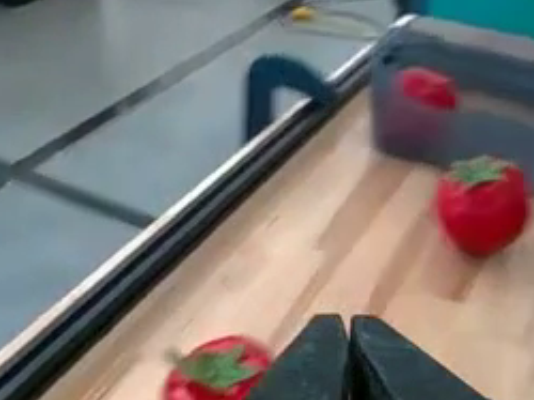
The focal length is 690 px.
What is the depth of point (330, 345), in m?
0.091
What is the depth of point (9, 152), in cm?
231.8
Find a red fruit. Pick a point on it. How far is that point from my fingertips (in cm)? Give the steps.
Where the fingertips would meet: pixel (352, 351), depth ~ 11.0 cm
Red fruit: pixel (481, 191), depth ~ 46.8 cm
Ahead = object depth - fingertip depth = 46.8 - 11.0 = 35.8 cm
Right of the fingertips ~ 12.0 cm
Down from the fingertips ~ -4.5 cm
Distance = sqrt(ahead**2 + right**2 + down**2) = sqrt(35.8**2 + 12.0**2 + (-4.5)**2) = 38.0 cm
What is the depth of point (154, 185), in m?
2.182
